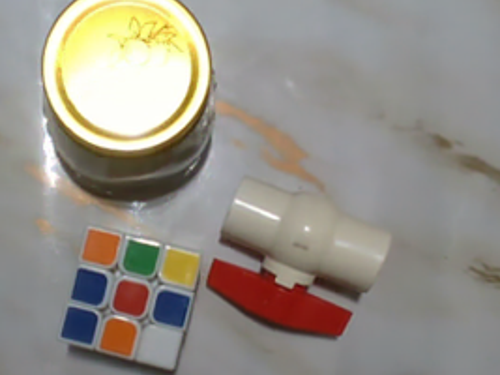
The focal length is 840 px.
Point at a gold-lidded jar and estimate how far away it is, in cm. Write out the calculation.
Pixel: (128, 64)
Edge pixels: (44, 90), (212, 90)
Size in pixels = 212 - 44 = 168 px
Actual size: about 7.0 cm
Depth = focal length * actual size / size in pixels = 840 * 7.0 / 168 = 35.0 cm
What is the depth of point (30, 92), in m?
0.44
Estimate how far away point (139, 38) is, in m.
0.35
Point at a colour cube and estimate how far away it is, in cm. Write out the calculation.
Pixel: (128, 314)
Edge pixels: (74, 282), (190, 313)
Size in pixels = sqrt((190 - 74)^2 + (313 - 282)^2) = 120 px
Actual size: about 5.4 cm
Depth = focal length * actual size / size in pixels = 840 * 5.4 / 120 = 37.8 cm
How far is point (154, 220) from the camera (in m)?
0.44
